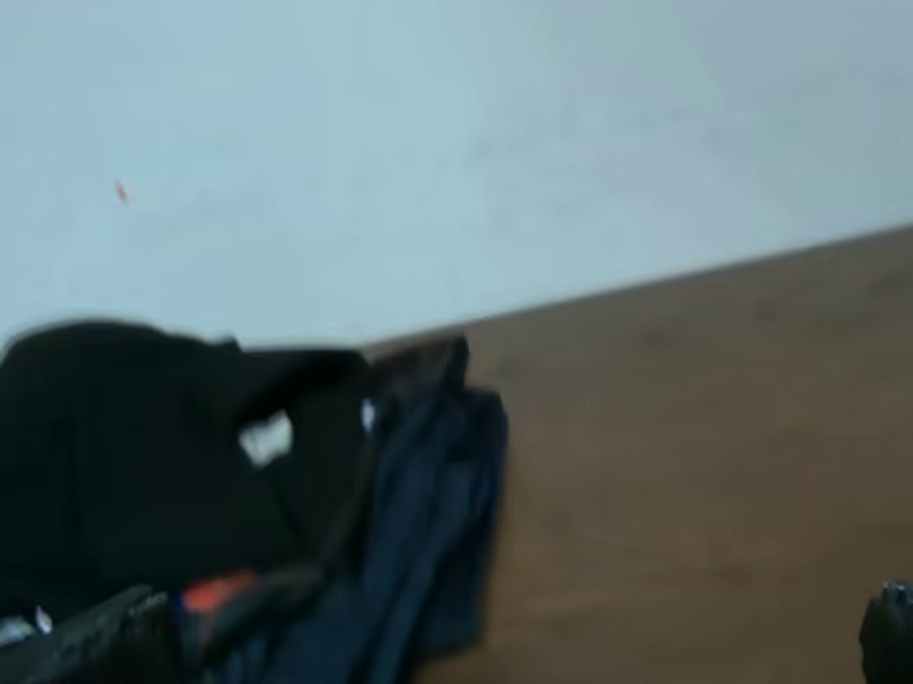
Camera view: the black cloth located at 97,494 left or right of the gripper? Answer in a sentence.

To line up with the black cloth located at 97,494, the gripper must shift left.

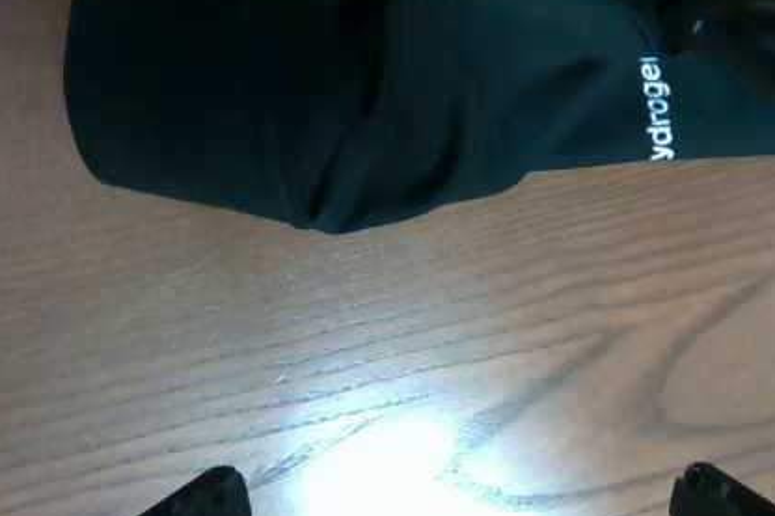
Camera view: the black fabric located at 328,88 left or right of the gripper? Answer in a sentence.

To line up with the black fabric located at 328,88, the gripper must shift left.

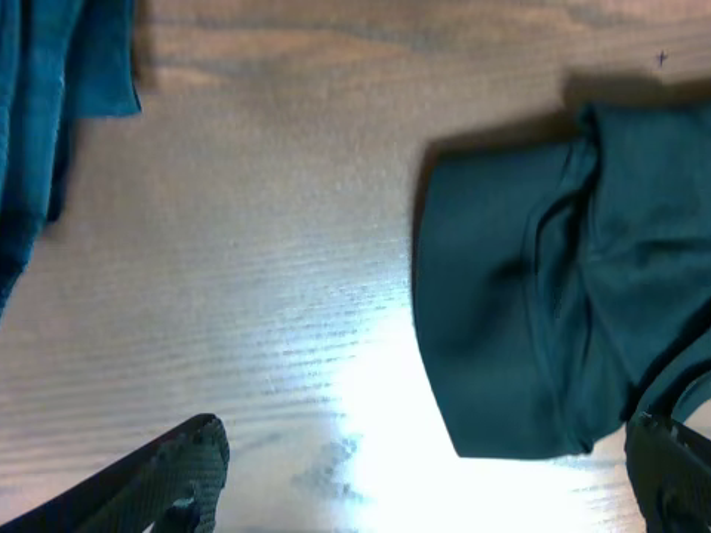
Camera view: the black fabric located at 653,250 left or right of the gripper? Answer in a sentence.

To line up with the black fabric located at 653,250, the gripper must shift right.

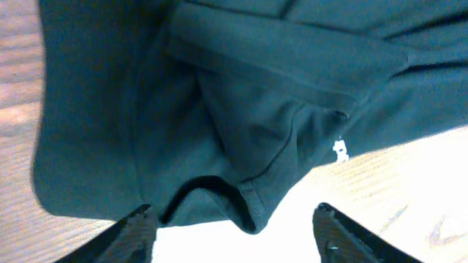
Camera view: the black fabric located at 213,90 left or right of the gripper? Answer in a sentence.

To line up with the black fabric located at 213,90, the gripper must shift left.

